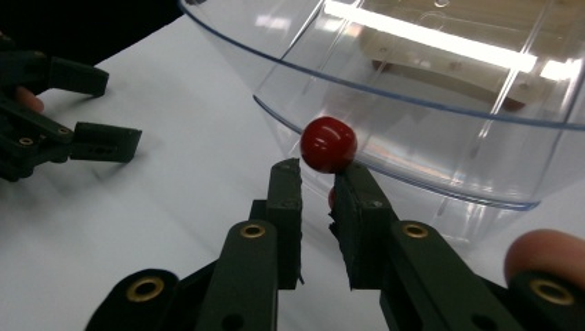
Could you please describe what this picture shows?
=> Dark gripper jaws are at a shiny, round red object beside a clear plastic container on a white surface, with part of another dark gripper at the left.
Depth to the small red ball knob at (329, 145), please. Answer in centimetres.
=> 8.9
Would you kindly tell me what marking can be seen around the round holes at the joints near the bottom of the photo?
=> The holes have brass-coloured rings around them.
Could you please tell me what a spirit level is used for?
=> It is used to check whether a surface is truly horizontal or vertical.
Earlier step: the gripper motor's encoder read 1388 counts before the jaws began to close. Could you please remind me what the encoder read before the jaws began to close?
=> 1388 counts
